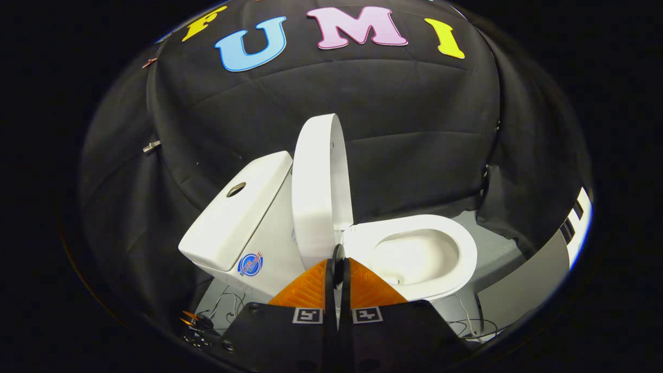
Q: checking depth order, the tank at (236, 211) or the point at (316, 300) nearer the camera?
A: point at (316, 300)
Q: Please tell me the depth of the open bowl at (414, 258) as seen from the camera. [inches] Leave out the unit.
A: 21.8
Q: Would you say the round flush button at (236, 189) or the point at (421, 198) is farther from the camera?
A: point at (421, 198)
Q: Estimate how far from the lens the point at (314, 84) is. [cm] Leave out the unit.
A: 59.7
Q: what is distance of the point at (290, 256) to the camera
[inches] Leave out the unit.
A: 13.8
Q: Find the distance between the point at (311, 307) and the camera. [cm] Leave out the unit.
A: 7.3
